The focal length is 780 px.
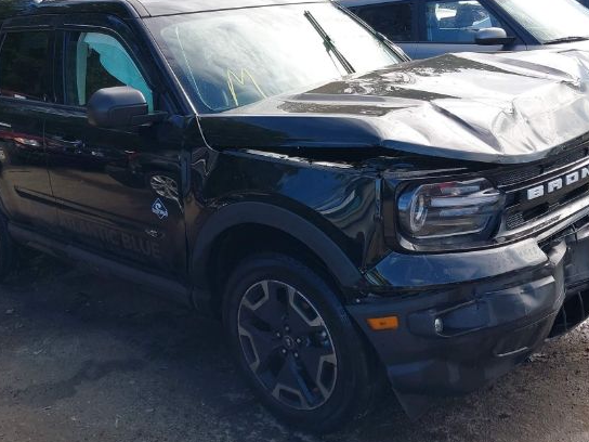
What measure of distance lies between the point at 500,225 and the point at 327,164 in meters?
0.70

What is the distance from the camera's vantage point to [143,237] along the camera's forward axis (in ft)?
13.0

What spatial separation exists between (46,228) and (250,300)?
1887mm

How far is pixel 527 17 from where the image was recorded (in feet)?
23.7

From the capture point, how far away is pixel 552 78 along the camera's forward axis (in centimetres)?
376

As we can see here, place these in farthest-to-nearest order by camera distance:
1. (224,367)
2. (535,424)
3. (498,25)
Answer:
(498,25)
(224,367)
(535,424)

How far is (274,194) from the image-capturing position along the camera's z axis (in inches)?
125

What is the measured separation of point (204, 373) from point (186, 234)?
2.78 ft

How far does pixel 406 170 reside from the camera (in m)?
2.91

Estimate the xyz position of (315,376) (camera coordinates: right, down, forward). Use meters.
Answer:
(0.09, 0.66, 3.33)

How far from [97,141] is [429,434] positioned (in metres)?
2.21

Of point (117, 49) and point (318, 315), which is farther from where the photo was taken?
point (117, 49)

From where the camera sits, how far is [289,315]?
3351 mm

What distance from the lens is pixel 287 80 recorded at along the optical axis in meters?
3.94

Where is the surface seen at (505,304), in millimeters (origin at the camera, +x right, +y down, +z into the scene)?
(773, 307, 2889)

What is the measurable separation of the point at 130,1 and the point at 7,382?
2124 mm

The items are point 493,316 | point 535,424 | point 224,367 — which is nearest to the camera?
point 493,316

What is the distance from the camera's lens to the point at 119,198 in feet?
13.2

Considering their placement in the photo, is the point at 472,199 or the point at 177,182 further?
the point at 177,182

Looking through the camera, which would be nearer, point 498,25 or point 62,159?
point 62,159

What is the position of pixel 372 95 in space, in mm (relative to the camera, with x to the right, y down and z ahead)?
(351, -560, 3471)

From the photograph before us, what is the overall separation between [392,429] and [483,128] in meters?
1.39

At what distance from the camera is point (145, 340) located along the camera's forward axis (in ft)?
14.9
